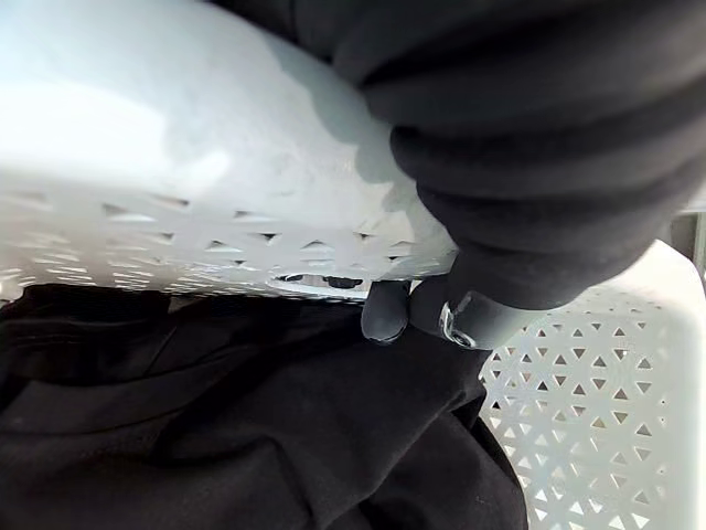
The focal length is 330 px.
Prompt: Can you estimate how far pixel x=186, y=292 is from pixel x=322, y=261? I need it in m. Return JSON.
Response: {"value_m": 0.099}

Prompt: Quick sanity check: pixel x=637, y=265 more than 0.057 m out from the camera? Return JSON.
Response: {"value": true}

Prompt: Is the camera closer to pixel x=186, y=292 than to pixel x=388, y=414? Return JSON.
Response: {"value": false}

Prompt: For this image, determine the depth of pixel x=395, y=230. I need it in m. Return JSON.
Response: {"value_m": 0.078}

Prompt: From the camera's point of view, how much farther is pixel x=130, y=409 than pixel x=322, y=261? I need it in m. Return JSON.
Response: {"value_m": 0.036}

